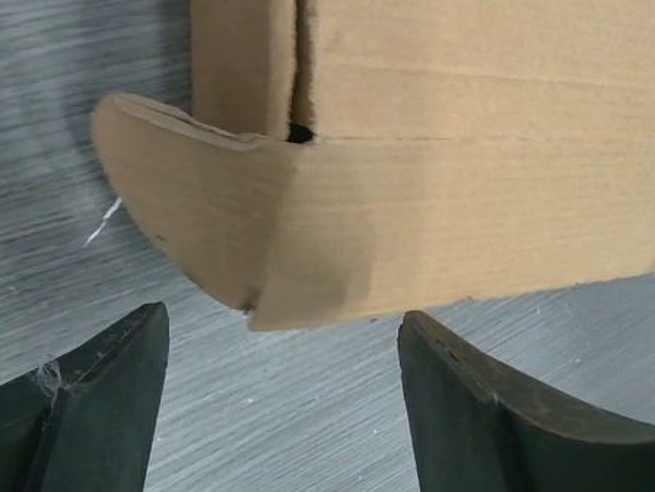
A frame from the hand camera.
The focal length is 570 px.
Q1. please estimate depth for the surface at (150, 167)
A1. 0.143 meters.

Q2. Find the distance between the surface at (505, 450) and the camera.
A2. 0.078 meters.

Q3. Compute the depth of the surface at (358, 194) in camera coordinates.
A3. 0.139 meters.

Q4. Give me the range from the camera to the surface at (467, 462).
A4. 0.095 meters.

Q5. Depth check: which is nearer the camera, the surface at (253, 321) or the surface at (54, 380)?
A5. The surface at (54, 380).

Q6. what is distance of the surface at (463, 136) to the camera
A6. 0.153 meters.

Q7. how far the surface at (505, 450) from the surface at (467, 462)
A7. 0.018 meters.

